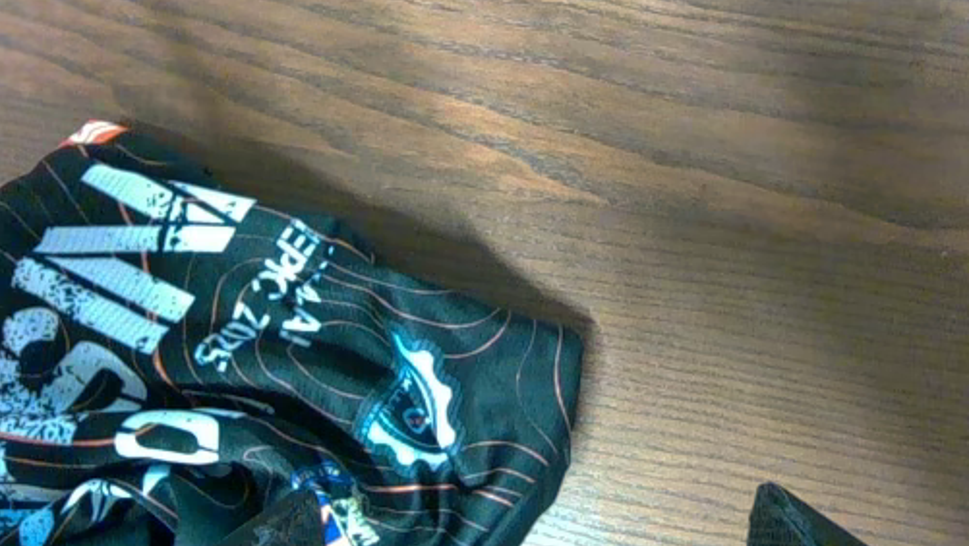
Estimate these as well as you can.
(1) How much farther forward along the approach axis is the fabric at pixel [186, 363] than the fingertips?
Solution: 11.1 cm
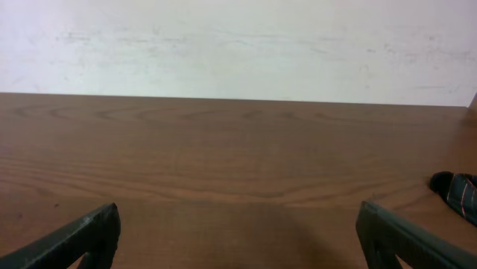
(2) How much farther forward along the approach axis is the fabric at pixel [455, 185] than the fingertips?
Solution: 19.2 cm
